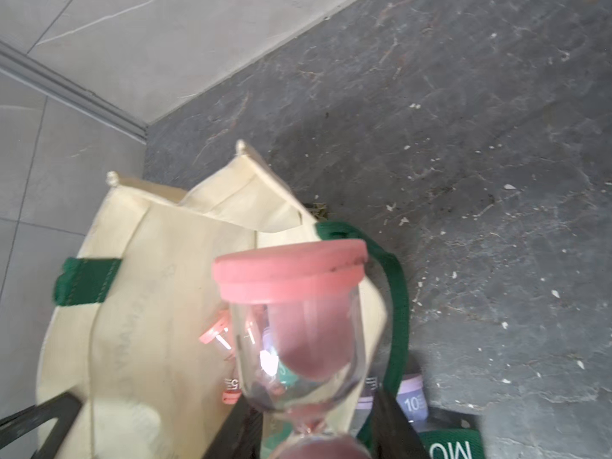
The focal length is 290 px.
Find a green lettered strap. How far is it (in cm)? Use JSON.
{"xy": [85, 280], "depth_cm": 22.3}
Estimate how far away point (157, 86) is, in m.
0.640
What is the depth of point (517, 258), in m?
0.285
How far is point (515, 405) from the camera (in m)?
0.264
